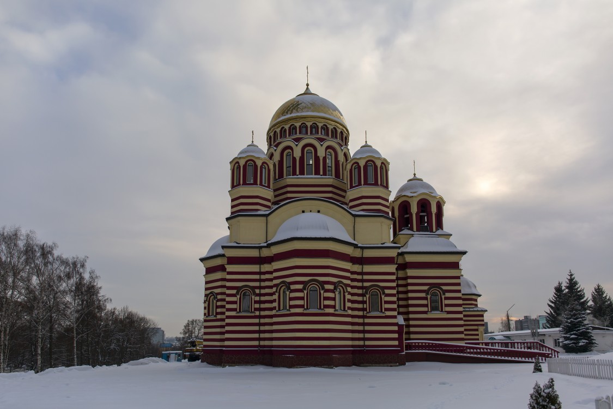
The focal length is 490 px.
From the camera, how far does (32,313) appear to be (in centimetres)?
2841

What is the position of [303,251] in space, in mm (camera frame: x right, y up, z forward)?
(-123, -2109, 22062)

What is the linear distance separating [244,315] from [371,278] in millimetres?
6488

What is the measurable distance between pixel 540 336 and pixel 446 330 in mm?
30746

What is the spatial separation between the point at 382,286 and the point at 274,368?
650 centimetres

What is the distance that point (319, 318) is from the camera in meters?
21.3

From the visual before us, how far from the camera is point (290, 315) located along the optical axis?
70.7ft

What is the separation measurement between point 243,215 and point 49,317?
1544 centimetres

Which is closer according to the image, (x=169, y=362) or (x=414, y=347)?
(x=414, y=347)

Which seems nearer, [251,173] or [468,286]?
[251,173]

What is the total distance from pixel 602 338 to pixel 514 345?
962 inches

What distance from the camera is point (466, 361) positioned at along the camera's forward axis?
24031mm

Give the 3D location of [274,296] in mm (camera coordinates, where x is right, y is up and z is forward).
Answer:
(-1467, -4263, 22625)

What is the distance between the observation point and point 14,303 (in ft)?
89.1

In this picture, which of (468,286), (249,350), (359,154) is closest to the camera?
(249,350)

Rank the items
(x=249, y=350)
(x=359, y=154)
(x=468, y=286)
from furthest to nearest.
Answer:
(x=468, y=286), (x=359, y=154), (x=249, y=350)

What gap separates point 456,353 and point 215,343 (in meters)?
12.2

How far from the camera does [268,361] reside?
22641 mm

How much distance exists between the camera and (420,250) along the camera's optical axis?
27.8m

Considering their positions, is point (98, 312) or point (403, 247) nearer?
point (403, 247)

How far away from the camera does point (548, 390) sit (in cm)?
808

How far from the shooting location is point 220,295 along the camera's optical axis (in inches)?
1010

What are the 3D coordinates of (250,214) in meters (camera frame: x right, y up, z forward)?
(-2.87, -0.52, 25.14)
